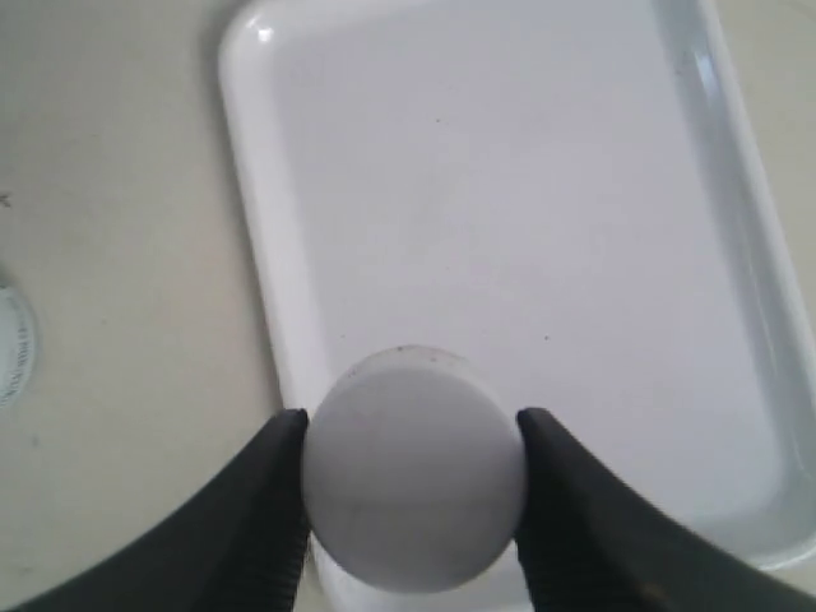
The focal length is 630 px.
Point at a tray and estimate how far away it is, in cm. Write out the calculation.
Pixel: (517, 185)
Opposite edges: (260, 284), (794, 284)
Size in pixels = 794 − 260 = 534 px
True size ≈ 20.8 cm
Depth = focal length × true size / size in pixels = 630 × 20.8 / 534 = 24.5 cm
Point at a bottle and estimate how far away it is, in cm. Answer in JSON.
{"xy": [21, 366], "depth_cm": 26.4}
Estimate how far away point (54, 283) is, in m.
0.28
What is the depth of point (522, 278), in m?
0.26
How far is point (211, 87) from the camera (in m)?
0.28
